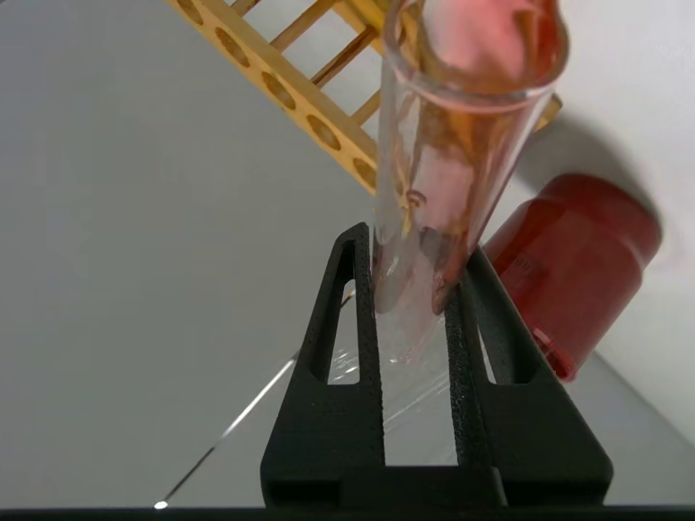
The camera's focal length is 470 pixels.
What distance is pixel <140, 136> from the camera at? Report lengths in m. 0.417 meters
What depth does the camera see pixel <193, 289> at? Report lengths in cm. 41.5 centimeters
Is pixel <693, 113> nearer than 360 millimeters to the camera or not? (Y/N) Y
